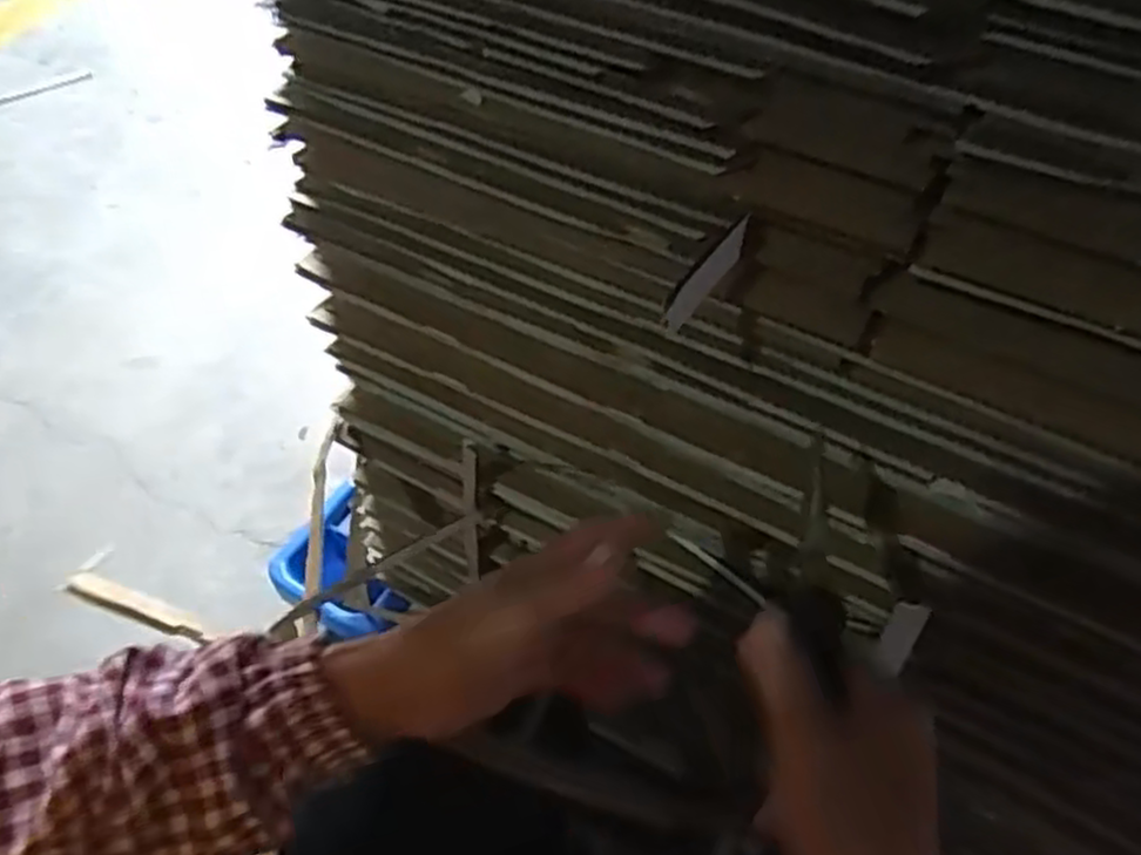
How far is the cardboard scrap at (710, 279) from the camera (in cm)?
35.8
